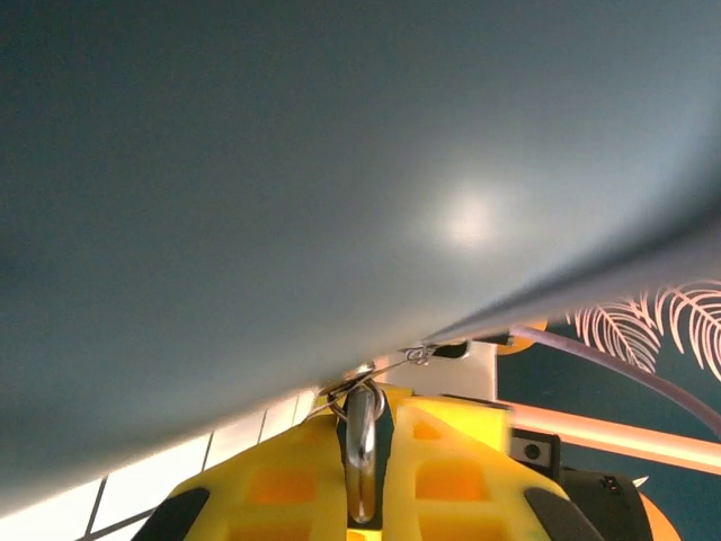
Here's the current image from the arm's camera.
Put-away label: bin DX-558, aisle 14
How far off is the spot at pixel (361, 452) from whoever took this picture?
Close to 0.072 metres.
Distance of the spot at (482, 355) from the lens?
Somewhere near 0.195 metres.
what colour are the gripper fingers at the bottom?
Yellow with black parts
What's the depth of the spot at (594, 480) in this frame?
0.225 metres or so.
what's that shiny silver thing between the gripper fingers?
It's a rounded metal piece that looks like a clasp or hook.
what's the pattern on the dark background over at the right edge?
Pink leaf or feather outlines
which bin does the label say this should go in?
It should go in bin DX-558.
